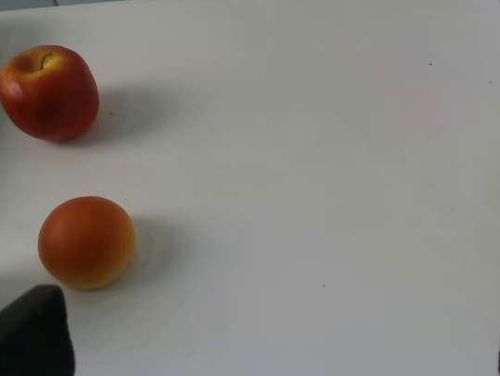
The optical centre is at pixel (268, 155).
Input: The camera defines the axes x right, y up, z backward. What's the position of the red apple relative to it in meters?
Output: (-0.184, 0.052, -0.477)
